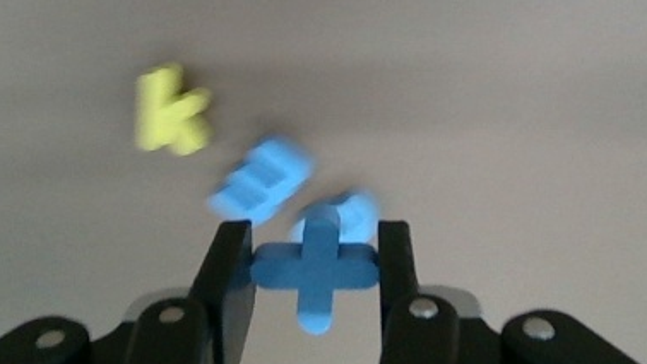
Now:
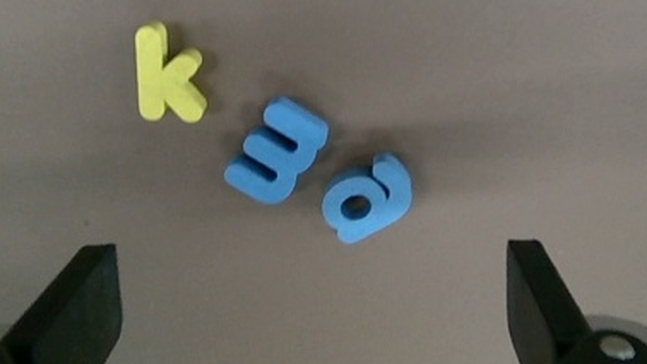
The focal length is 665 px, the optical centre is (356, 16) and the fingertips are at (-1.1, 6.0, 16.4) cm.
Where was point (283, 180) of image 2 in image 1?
[262, 208]
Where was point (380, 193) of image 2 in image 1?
[348, 222]
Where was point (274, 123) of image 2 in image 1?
[263, 159]
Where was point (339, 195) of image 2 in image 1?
[312, 222]
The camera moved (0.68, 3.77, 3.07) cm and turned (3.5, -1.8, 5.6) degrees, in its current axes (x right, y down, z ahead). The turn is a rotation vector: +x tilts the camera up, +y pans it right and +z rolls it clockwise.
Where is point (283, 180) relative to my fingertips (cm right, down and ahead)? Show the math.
In image 1: (262, 208)
Lens distortion: small
With the camera's turn undone = (262, 208) rotated by (-3.5, 1.8, -5.6) degrees = (303, 259)
Disparity in y = 259 - 180 = 79 px
Pixels from centre = 259 - 16 = 243 px
Depth = (focal length × move down - pixels from centre × move ahead) / disparity = (665 × 3.77 - 243 × 3.07) / 79 = (2507.05 - 746.01) / 79 = 1761.04 / 79 = 22.3 cm
Right of the camera = (x - centre x) × depth / focal length = (283 - 356) × 22.3 / 665 = -2.4 cm
Down from the camera = (y - centre y) × depth / focal length = (180 - 16) × 22.3 / 665 = 5.5 cm
Offset = (right, down, depth) - fingertips = (-2.4, 5.5, 22.3) - (-1.1, 6.0, 16.4) = (-1.3, -0.5, 5.9) cm
Is that point where the fingertips would close? no
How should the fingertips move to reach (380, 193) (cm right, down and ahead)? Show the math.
In image 1: (348, 222)
Lens distortion: small
With the camera's turn undone = (348, 222) rotated by (-3.5, 1.8, -5.6) degrees = (392, 266)
Disparity in y = 266 - 193 = 73 px
Pixels from centre = 266 - 16 = 250 px
Depth = (focal length × move down - pixels from centre × move ahead) / disparity = (665 × 3.77 - 250 × 3.07) / 73 = (2507.05 - 767.5) / 73 = 1739.55 / 73 = 23.8 cm
Right of the camera = (x - centre x) × depth / focal length = (380 - 356) × 23.8 / 665 = 0.9 cm
Down from the camera = (y - centre y) × depth / focal length = (193 - 16) × 23.8 / 665 = 6.3 cm
Offset = (right, down, depth) - fingertips = (0.9, 6.3, 23.8) - (-1.1, 6.0, 16.4) = (2.0, 0.3, 7.4) cm
Is that point where the fingertips would close? no
